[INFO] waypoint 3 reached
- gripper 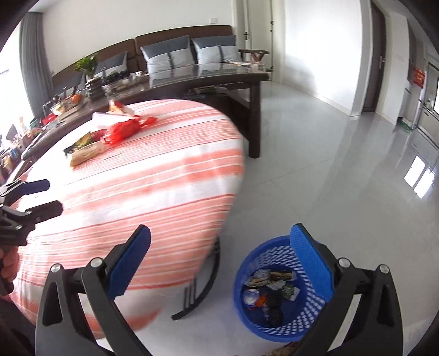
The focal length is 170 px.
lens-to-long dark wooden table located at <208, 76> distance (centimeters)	58.9
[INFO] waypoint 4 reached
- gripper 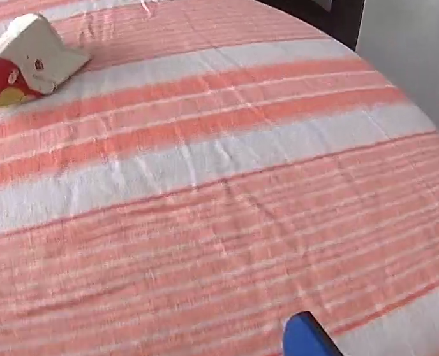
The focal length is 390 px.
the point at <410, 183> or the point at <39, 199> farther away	point at <410, 183>
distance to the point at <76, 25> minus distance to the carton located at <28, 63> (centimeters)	7.0
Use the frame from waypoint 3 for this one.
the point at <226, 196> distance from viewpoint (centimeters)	19.0
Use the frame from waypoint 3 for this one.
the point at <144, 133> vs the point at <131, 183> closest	point at <131, 183>
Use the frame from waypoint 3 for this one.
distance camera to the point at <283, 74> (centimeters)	235.1
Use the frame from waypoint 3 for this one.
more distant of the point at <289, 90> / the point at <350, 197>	point at <289, 90>
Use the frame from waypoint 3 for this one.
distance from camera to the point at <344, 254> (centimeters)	51.3
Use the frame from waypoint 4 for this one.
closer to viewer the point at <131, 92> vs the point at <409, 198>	point at <409, 198>
